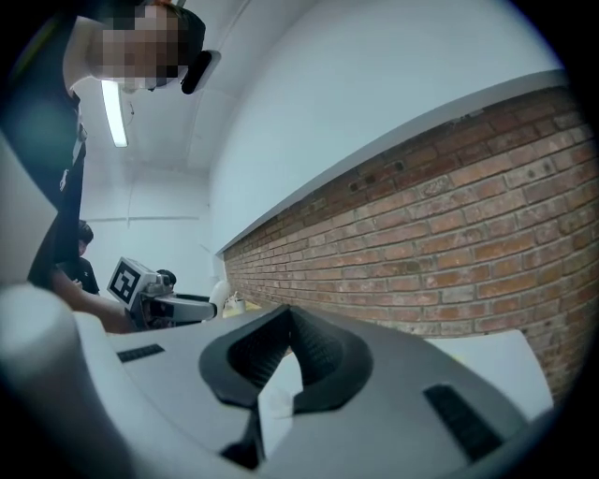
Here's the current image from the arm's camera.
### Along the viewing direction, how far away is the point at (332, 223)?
64.1 centimeters

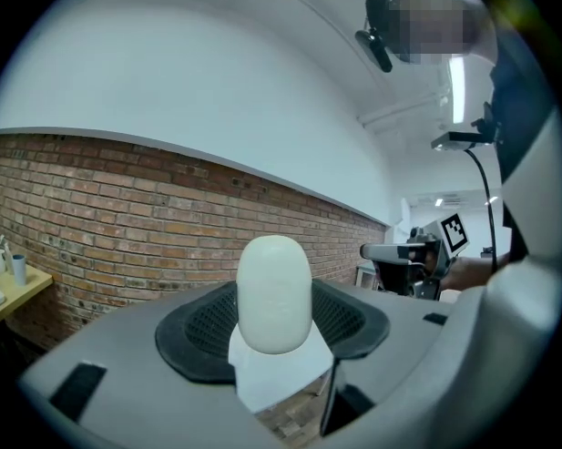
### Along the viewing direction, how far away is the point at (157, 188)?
48.2 centimeters

